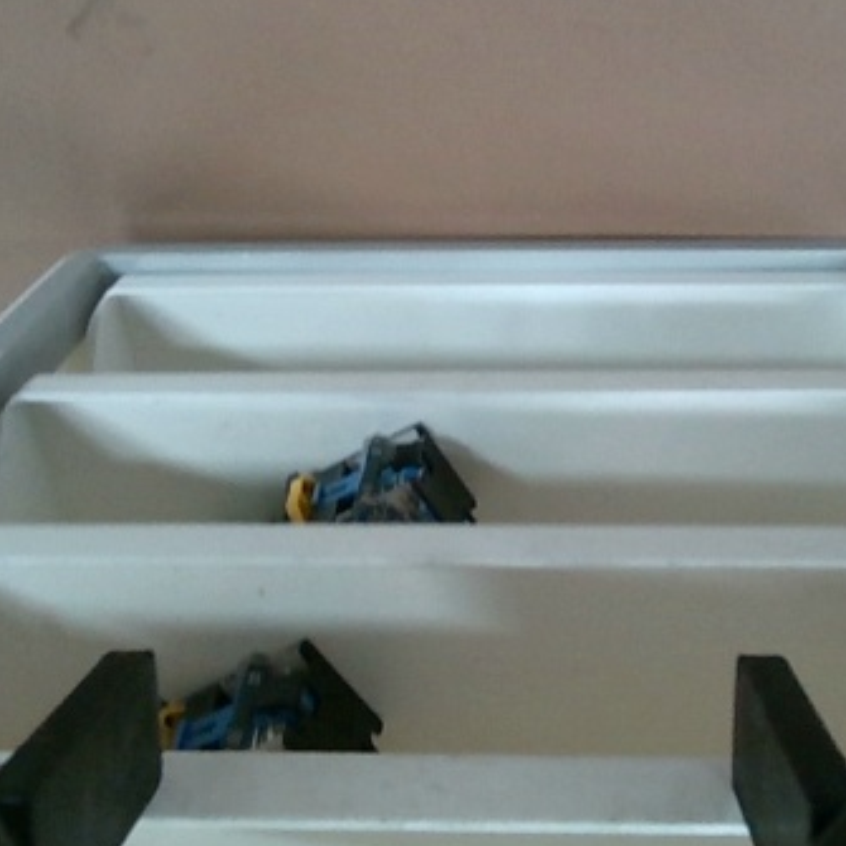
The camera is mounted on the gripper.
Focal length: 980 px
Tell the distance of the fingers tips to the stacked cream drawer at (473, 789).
1.4 cm

